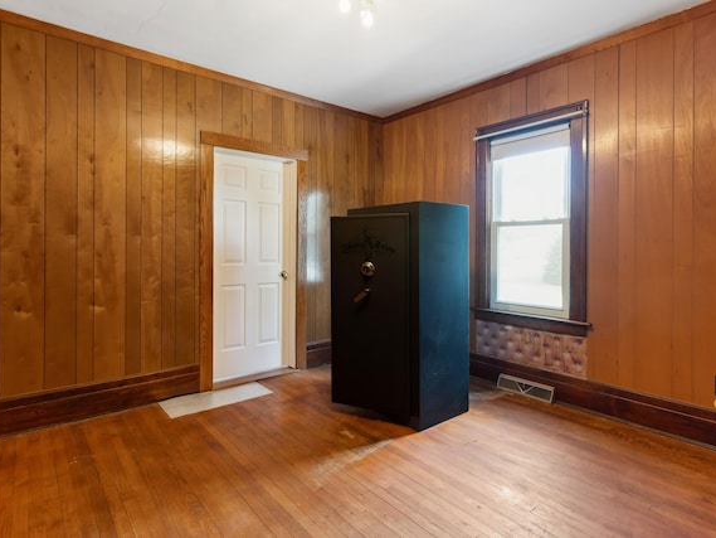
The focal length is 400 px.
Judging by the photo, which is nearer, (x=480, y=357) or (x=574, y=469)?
(x=574, y=469)

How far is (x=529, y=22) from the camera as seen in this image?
2664 mm

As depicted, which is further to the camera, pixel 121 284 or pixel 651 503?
pixel 121 284

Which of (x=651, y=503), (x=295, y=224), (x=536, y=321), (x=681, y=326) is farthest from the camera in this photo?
(x=295, y=224)

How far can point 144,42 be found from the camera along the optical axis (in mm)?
2860

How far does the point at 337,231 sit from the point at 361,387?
3.66 feet

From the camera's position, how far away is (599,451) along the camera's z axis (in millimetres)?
2420

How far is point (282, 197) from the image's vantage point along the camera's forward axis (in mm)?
3981

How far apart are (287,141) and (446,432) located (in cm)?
285

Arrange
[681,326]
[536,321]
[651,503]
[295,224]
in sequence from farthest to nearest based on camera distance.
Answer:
1. [295,224]
2. [536,321]
3. [681,326]
4. [651,503]

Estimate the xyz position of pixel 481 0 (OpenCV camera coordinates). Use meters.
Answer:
(0.73, -1.60, 2.43)

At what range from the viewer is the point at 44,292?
8.67 ft

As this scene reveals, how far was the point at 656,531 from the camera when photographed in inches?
68.3

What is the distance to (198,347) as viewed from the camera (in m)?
3.33

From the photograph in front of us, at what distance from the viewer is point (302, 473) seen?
7.05ft

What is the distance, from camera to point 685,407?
8.44 ft

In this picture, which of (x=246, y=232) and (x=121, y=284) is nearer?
(x=121, y=284)

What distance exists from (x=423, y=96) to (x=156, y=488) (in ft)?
12.3

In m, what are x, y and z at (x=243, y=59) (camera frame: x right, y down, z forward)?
(-0.90, -1.64, 3.15)

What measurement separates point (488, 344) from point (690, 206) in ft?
5.74

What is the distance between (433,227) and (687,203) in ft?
5.12

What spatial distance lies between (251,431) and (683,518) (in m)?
2.29

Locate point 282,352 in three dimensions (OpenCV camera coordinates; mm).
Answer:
(-762, 835, 4053)
